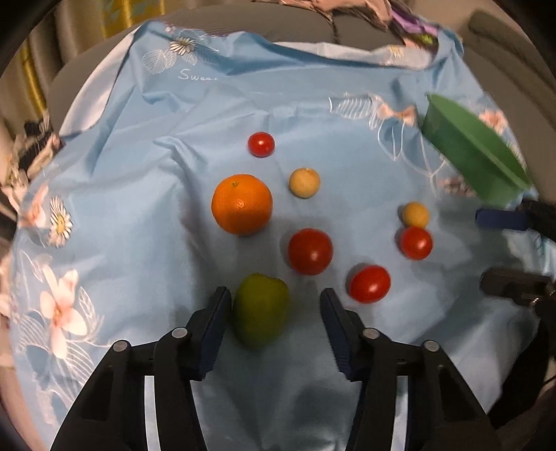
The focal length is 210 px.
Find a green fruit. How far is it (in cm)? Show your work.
Position in the image: (261, 308)
Edge pixels: (233, 304), (288, 319)
Apparent size = sqrt((288 - 233)^2 + (319 - 304)^2) = 57 px
Actual size: about 3.2 cm
Depth = focal length * actual size / apparent size = 210 * 3.2 / 57 = 11.8 cm
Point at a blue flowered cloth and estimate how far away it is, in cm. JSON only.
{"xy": [138, 180], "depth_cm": 14.9}
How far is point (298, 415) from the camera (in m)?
0.097
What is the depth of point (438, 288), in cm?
14.0
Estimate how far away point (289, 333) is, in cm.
12.7
